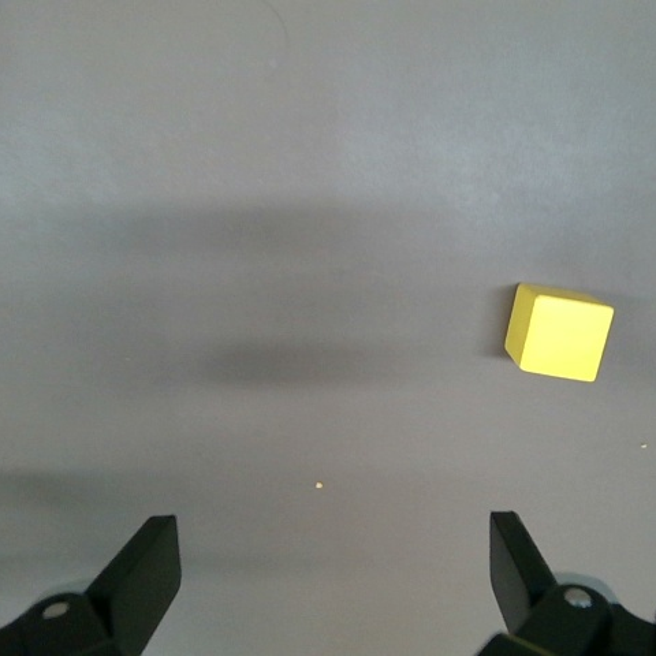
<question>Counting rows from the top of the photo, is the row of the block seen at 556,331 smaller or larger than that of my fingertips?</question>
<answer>The row number is smaller for the block seen at 556,331.</answer>
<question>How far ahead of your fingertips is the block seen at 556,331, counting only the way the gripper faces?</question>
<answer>The forward distance from the fingertips along the approach axis to the block seen at 556,331 is 16.4 cm.</answer>
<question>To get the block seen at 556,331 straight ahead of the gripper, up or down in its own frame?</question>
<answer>To aim directly at the block seen at 556,331, the end effector must shift, in its own frame, up.</answer>
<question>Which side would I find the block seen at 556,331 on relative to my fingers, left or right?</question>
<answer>Aligning the TCP with the block seen at 556,331 requires a shift to the right.</answer>
